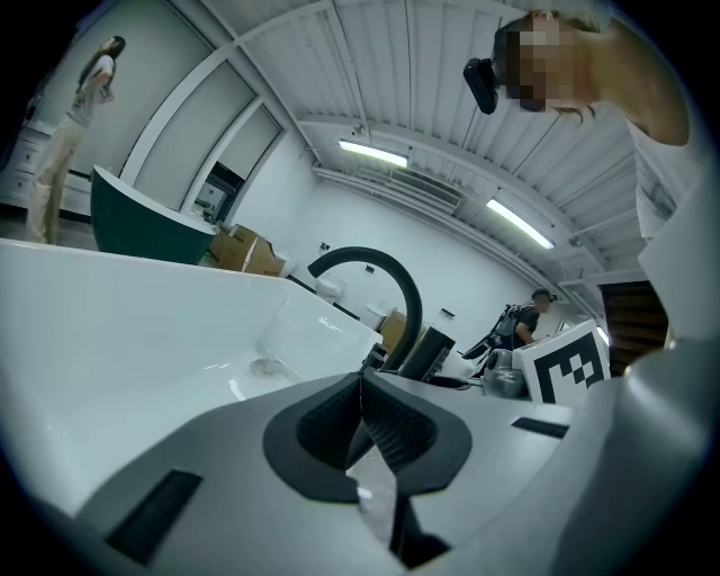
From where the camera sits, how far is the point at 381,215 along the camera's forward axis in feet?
11.113

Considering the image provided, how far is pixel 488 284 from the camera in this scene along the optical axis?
288.9 centimetres

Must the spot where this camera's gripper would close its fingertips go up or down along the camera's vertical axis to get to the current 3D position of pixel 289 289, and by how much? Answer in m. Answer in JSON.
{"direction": "up", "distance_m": 0.060}

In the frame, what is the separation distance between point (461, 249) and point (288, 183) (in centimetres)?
374.3

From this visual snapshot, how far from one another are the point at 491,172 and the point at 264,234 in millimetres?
3911

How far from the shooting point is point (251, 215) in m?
2.671

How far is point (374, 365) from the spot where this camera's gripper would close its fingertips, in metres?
0.346

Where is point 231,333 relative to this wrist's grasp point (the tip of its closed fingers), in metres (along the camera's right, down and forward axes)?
(-0.637, 0.160, 0.606)

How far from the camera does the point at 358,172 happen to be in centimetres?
322.7

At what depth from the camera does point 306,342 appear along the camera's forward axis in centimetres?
97.9

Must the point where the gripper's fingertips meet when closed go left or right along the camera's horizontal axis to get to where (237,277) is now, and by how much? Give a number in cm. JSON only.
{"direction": "left", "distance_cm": 55.2}

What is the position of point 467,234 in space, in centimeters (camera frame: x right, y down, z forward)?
(198.2, -102.1, 269.1)

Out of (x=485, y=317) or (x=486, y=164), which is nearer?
(x=486, y=164)

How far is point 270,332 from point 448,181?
121.04 inches

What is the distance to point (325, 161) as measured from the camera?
3.224m

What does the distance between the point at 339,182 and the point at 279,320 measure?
375.3 cm

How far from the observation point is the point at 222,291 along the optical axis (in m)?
0.613

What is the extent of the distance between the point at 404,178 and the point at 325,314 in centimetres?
276.8

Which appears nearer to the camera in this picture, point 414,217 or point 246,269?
point 246,269

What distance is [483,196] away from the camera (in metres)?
2.101

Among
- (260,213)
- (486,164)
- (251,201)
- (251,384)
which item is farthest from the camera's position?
(260,213)

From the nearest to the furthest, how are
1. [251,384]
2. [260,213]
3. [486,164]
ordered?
[251,384] → [486,164] → [260,213]

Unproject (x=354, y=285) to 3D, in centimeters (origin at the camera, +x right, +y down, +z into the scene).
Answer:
(-6.5, -11.3, 348.4)

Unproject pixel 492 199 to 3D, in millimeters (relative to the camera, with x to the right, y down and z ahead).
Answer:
(1714, -1167, 1686)

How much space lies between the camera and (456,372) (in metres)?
2.496

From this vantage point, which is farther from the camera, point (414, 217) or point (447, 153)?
point (414, 217)

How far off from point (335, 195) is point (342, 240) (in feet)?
3.762
